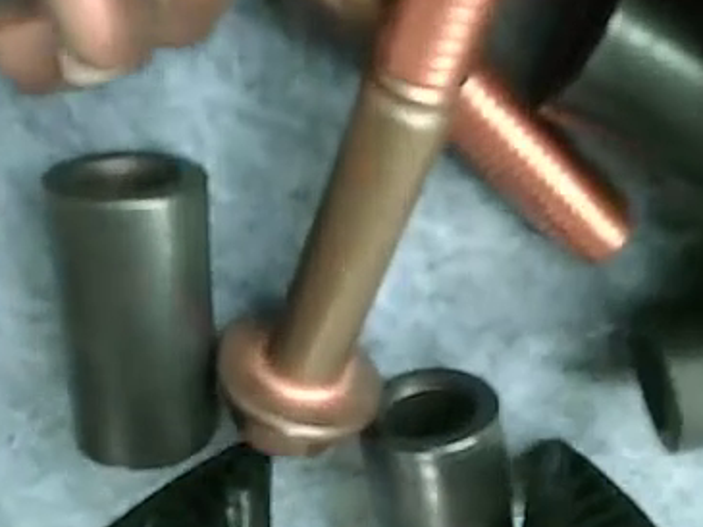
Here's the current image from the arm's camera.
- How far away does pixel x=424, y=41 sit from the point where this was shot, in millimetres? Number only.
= 80
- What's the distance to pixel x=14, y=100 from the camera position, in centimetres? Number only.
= 10.0
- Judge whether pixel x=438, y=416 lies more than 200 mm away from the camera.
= nope
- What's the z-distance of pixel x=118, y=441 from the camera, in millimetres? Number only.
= 102
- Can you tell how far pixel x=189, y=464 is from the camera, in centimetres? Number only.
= 12.2
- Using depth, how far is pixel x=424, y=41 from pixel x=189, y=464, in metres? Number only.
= 0.071
